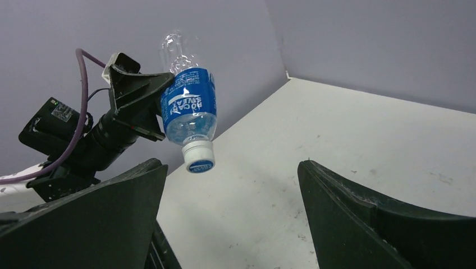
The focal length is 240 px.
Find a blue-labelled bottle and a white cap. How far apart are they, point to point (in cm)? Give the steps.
Blue-labelled bottle: pixel (187, 99), depth ≈ 25.4 cm
White cap: pixel (197, 151), depth ≈ 23.4 cm
Offset in the image plane ≈ 5.4 cm
Depth offset = 25.4 − 23.4 = 2.0 cm
Distance = √(offset in the image plane² + depth offset²) = √(5.4² + 2.0²) = 5.8 cm
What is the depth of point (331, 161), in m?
0.594
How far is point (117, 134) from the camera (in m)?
0.336
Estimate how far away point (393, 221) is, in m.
0.062
